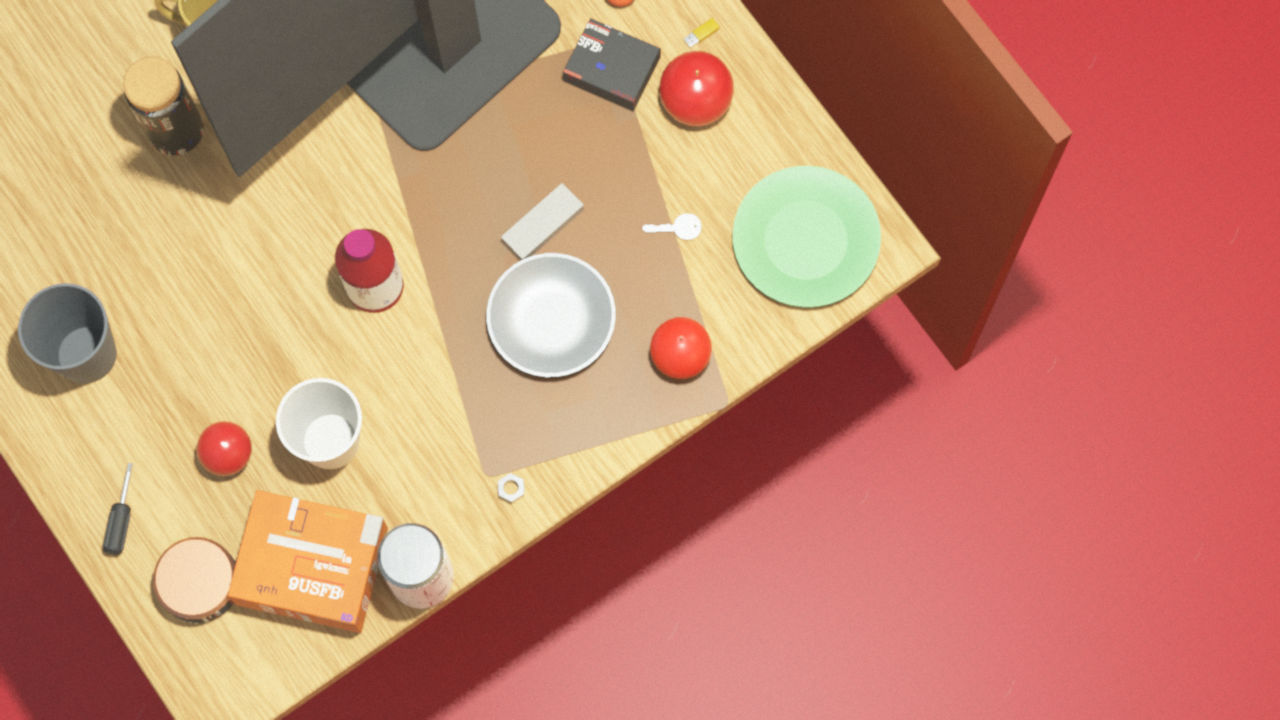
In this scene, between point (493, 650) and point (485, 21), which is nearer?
point (485, 21)

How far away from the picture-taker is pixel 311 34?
94.09 inches

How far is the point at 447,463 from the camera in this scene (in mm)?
2559

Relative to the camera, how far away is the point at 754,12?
309.2cm

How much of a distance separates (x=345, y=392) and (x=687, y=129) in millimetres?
479

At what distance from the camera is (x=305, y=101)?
98.52 inches

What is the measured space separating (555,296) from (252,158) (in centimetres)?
34.9

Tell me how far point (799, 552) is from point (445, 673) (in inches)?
19.14

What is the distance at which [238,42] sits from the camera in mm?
2279

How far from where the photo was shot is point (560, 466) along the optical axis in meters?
2.557

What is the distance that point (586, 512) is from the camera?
3.226m

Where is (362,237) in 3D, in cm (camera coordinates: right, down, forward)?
(-27.9, -12.3, 247.2)

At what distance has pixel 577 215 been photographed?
2.627 metres

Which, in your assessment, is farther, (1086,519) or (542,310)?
(1086,519)

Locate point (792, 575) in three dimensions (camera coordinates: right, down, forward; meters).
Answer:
(0.199, 0.281, 3.201)

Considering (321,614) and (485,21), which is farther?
(485,21)

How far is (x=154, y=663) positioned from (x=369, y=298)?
1.421 feet
